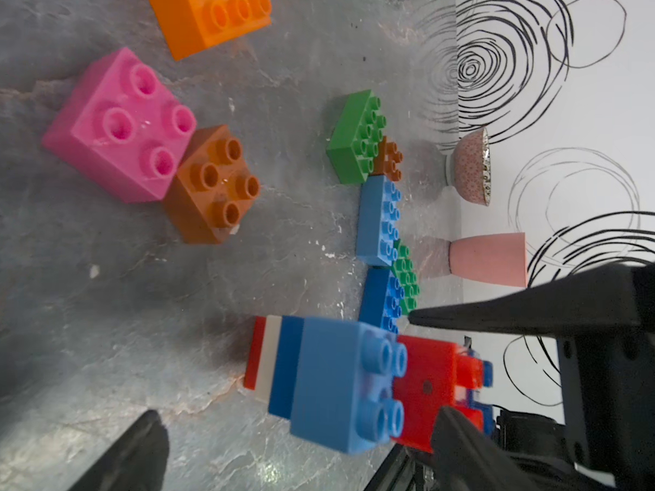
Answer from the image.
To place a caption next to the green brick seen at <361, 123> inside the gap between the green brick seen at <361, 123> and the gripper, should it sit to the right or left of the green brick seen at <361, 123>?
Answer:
left
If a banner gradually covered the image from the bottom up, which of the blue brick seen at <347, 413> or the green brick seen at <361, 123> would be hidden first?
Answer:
the blue brick
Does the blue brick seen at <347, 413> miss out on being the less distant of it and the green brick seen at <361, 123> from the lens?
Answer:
no
